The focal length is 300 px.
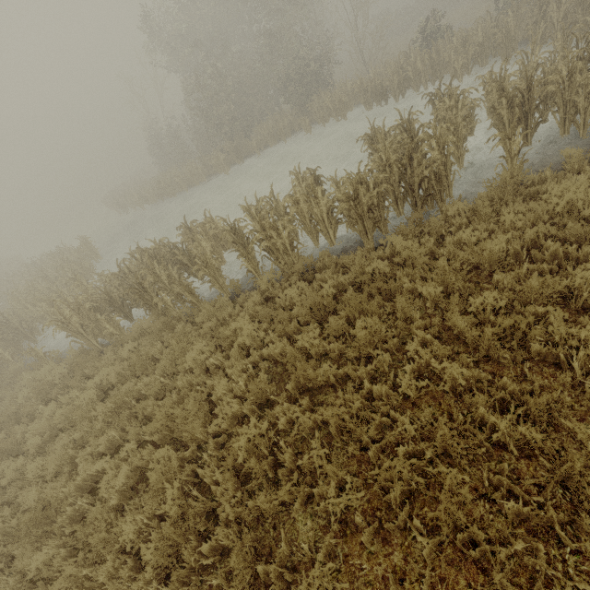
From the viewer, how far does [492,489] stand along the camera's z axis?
3.30m

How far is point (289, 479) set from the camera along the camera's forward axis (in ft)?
14.0

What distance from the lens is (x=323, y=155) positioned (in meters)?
16.1

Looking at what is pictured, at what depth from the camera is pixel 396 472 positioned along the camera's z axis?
3627mm

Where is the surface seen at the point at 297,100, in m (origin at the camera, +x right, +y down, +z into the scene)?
(0.18, -15.25, 23.08)

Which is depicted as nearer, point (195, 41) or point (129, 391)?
point (129, 391)

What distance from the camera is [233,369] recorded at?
5.96 meters

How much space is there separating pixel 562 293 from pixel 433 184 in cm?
371

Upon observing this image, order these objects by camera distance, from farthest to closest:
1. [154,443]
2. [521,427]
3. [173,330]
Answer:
[173,330] → [154,443] → [521,427]

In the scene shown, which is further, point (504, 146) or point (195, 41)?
point (195, 41)

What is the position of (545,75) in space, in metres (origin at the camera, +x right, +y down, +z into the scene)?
(6.73, -5.92, 7.94)

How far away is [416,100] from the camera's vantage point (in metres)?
15.7

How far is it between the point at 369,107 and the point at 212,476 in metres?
20.8

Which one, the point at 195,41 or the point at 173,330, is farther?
the point at 195,41

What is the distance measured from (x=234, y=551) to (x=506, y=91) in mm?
10655

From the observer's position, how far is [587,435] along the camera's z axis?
10.0 feet

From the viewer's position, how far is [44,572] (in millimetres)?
4676

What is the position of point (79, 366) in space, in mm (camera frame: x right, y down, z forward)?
(-7120, 2363, 9758)

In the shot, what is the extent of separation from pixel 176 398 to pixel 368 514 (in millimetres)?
4366

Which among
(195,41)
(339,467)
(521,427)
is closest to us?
(521,427)

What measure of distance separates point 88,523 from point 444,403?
602cm

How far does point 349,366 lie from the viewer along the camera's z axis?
4988mm

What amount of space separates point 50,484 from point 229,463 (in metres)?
4.43
